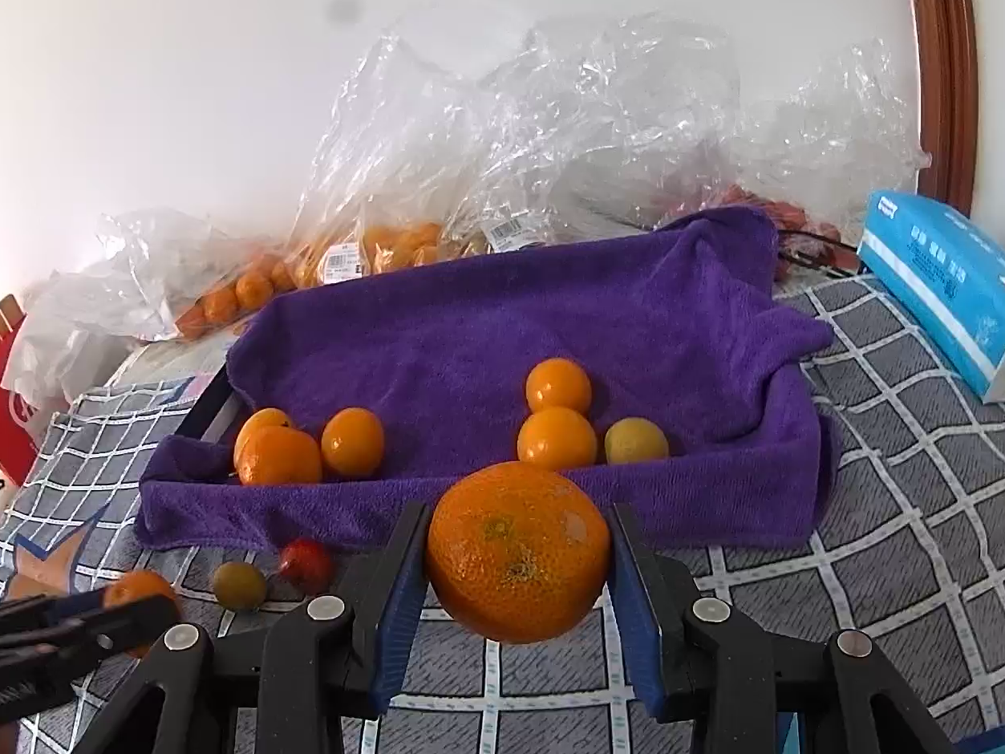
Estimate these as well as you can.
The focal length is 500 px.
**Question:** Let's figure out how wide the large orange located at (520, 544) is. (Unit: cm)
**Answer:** 3.9 centimeters.

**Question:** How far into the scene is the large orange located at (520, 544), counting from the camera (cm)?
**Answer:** 9.5 centimeters.

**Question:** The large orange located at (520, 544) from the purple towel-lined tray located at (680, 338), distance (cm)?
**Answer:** 21.3 centimeters.

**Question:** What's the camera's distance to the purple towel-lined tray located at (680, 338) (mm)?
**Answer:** 277 millimeters.

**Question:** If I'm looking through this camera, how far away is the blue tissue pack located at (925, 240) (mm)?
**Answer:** 210 millimeters.

